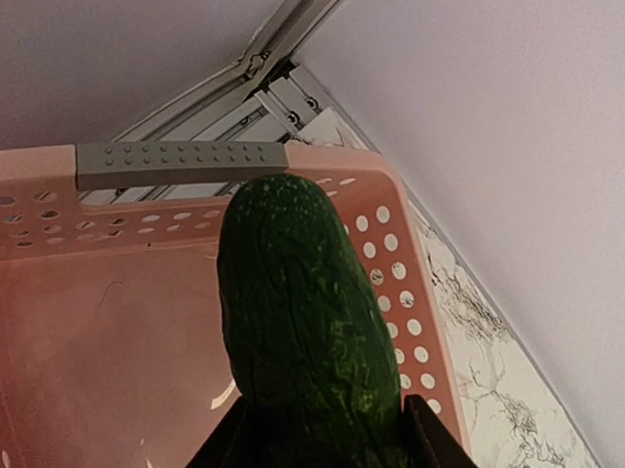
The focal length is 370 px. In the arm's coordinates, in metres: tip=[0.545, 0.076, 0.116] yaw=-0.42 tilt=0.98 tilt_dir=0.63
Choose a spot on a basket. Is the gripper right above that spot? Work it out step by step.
Basket: pixel (99, 372)
Going straight down, the gripper lands at: (210, 385)
Error right in the image ~ -0.059 m
Error up in the image ~ 0.002 m
Image right, in the arm's axes = (cos(yaw), sin(yaw)) = (cos(-0.42), sin(-0.42)) = (0.913, -0.408)
Image up, in the arm's axes = (-sin(yaw), cos(yaw)) = (0.408, 0.913)
Move = error right * image right + error up * image up = -0.059 * (0.913, -0.408) + 0.002 * (0.408, 0.913) = (-0.053, 0.026) m
Target = tip + move = (0.545, 0.076) + (-0.053, 0.026) = (0.492, 0.102) m
Distance to move = sqrt((-0.053)**2 + 0.026**2) = 0.059 m
Lined up (within 0.02 m)? 0.059 >= 0.02, so no
